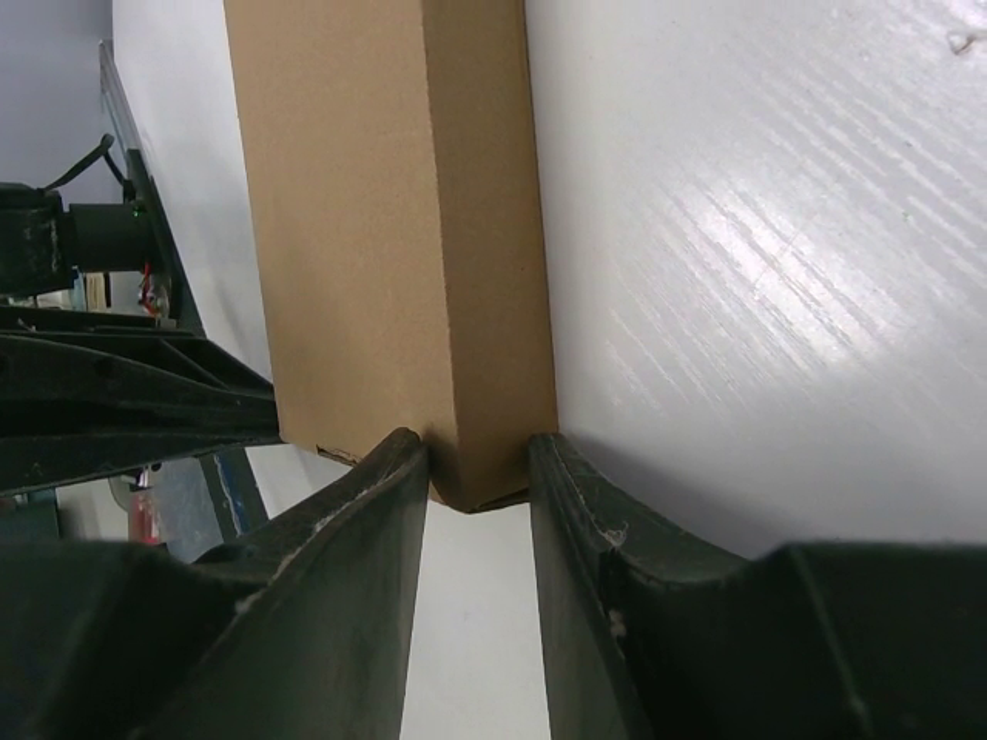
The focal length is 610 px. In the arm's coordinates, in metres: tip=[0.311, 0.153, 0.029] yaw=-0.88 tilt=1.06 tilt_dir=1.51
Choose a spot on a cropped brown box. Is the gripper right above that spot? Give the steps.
Cropped brown box: pixel (389, 130)
Going straight down, the gripper lands at: (479, 441)
Error right in the picture ≈ -0.023 m
Error up in the picture ≈ 0.074 m
Picture right, in the arm's axes = (cos(yaw), sin(yaw)) = (cos(-0.88), sin(-0.88)) = (0.637, -0.771)
Picture up, in the arm's axes = (-sin(yaw), cos(yaw)) = (0.771, 0.637)
Move = error right × picture right + error up × picture up = -0.023 × (0.637, -0.771) + 0.074 × (0.771, 0.637) = (0.042, 0.065) m
Goal = tip + move = (0.311, 0.153) + (0.042, 0.065) = (0.353, 0.218) m
Distance to move = √(0.042² + 0.065²) = 0.077 m
Lined up (within 0.02 m)? 0.077 ≥ 0.02, so no
